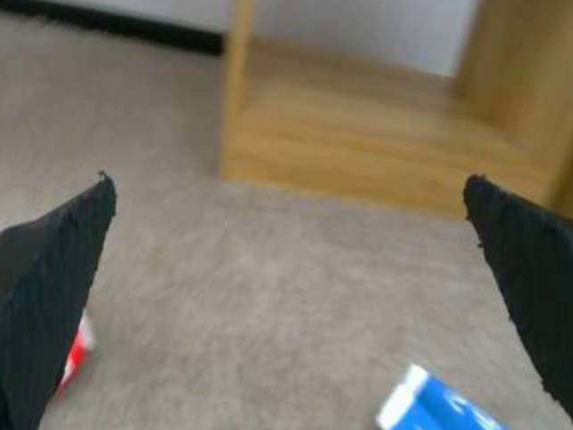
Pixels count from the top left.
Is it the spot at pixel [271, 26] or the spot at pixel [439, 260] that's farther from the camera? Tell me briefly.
Looks like the spot at pixel [271, 26].
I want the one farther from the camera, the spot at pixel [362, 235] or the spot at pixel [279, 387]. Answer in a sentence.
It's the spot at pixel [362, 235].
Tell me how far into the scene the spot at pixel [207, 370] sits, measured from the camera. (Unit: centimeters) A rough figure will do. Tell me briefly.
Depth: 43 cm.
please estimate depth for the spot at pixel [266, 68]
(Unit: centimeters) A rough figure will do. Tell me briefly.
Close to 80 cm.
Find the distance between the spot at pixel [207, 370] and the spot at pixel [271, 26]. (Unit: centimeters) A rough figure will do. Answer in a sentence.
My estimate is 79 cm.
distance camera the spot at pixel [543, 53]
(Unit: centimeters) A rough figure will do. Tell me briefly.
Close to 75 cm.
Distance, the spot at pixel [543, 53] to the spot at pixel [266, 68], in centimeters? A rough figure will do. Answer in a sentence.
I'd say 48 cm.
